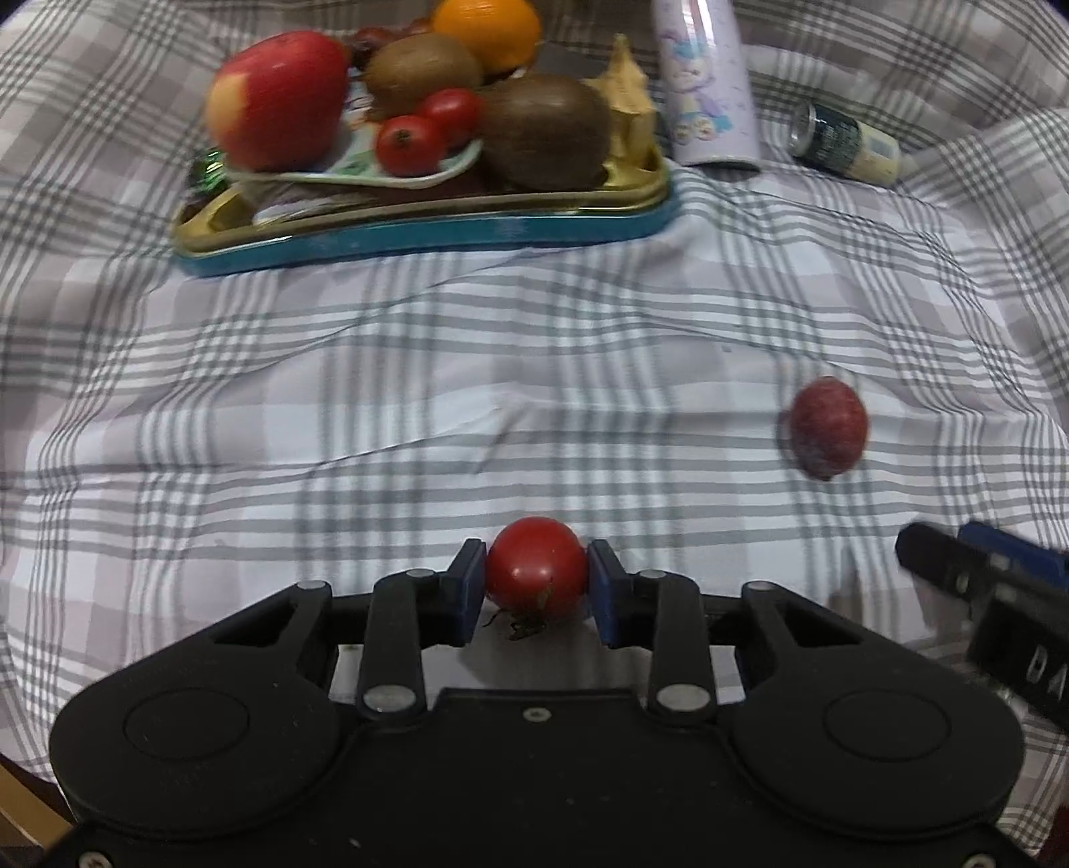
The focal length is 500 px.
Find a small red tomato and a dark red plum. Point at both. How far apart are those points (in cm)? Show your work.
Small red tomato: at (536, 573), depth ≈ 13.6 cm
Dark red plum: at (829, 427), depth ≈ 17.3 cm
Difference across the image ≈ 12.3 cm
Depth difference = 17.3 - 13.6 = 3.7 cm
Straight-line distance = sqrt(difference across the image^2 + depth difference^2) = sqrt(12.3^2 + 3.7^2) = 12.8 cm
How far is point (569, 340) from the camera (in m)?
0.218
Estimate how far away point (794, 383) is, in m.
0.199
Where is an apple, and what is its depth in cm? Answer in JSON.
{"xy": [277, 100], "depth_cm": 16.1}
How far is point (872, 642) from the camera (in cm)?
6.4
